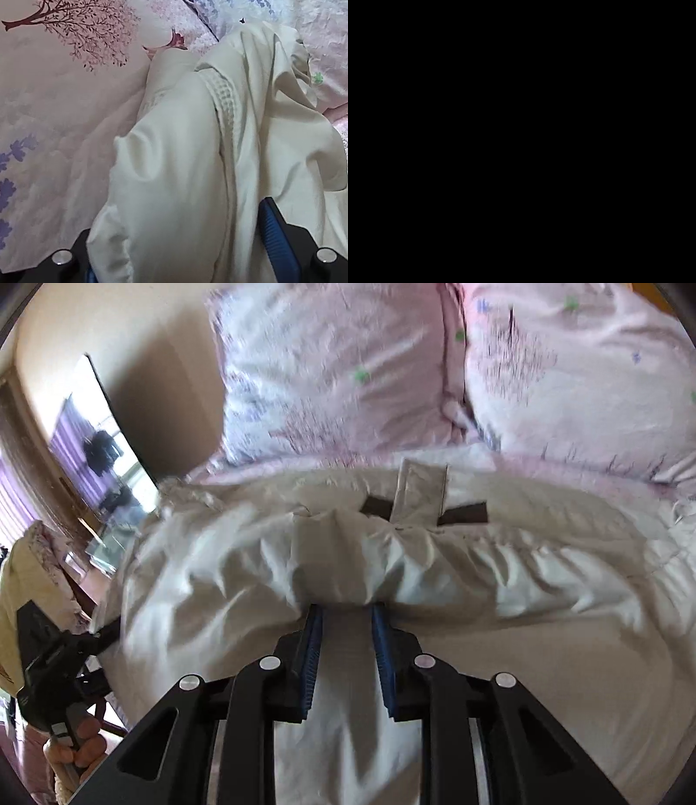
(1) Find the real distance, not the image one, between the point at [317, 220] and the point at [184, 258].
Solution: about 7.5 cm
(2) Please report the distance between the lens and the point at [270, 118].
Solution: about 13.7 cm
(3) Give me the range from the camera to the point at [317, 220].
Solution: about 11.8 cm
(4) Distance of the point at [184, 258] from the lens?
Solution: about 8.8 cm
(5) Distance from the point at [170, 217] to the point at [43, 270]?
Solution: about 4.6 cm
